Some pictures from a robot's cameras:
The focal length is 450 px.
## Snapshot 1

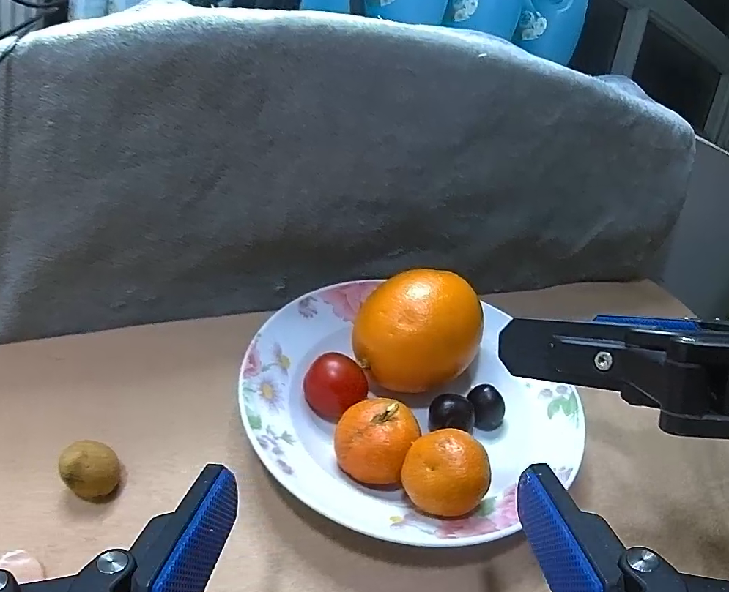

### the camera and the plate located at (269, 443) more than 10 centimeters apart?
Yes.

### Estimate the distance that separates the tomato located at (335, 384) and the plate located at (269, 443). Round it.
Approximately 5 centimeters.

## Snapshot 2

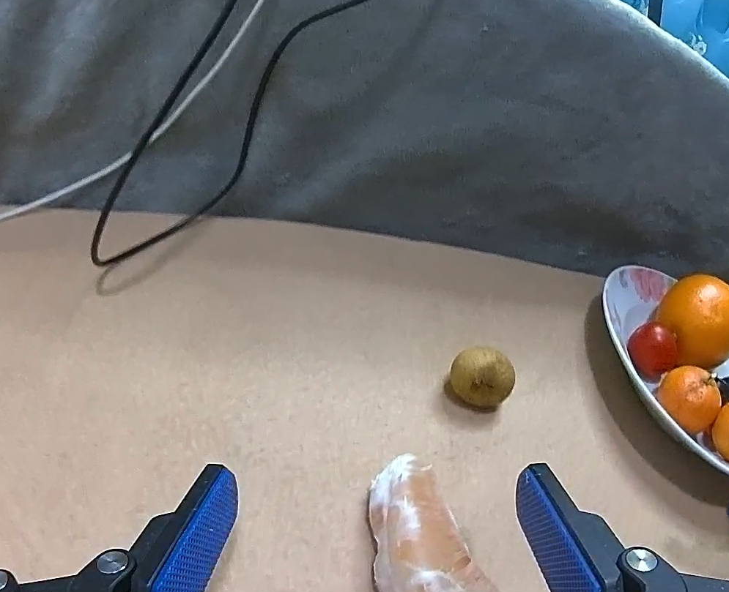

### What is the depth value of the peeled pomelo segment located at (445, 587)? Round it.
Approximately 11 centimeters.

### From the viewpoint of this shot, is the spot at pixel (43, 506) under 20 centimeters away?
Yes.

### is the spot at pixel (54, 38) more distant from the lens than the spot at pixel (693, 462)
No.

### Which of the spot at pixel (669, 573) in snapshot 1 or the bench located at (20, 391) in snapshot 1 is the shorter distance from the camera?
The spot at pixel (669, 573) in snapshot 1.

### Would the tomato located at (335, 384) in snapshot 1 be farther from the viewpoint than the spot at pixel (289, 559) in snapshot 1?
Yes.

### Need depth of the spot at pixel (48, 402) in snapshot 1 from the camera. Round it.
Approximately 21 centimeters.

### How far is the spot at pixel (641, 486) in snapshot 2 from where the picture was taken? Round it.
Approximately 18 centimeters.

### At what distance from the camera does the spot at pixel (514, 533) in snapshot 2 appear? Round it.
Approximately 15 centimeters.

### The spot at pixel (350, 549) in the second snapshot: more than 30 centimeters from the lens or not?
No.

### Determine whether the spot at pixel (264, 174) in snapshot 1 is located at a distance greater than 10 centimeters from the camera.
Yes.

